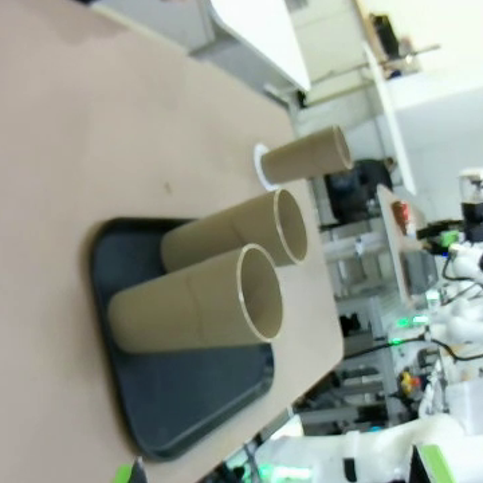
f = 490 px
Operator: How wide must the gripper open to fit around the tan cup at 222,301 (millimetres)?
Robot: about 71 millimetres
